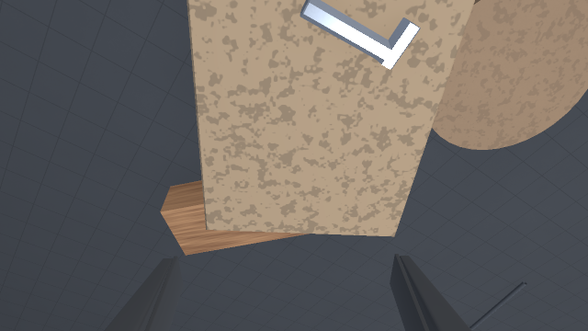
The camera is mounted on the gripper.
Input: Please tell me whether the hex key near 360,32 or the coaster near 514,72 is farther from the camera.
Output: the coaster
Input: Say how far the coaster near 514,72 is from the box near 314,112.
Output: 12.8 centimeters
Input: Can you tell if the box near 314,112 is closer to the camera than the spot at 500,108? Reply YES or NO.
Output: YES
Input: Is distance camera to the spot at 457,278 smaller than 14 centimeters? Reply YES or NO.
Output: NO
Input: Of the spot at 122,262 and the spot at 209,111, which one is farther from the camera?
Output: the spot at 122,262
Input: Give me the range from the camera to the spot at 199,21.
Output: 11.5 centimeters
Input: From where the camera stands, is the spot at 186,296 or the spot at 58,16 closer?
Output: the spot at 58,16
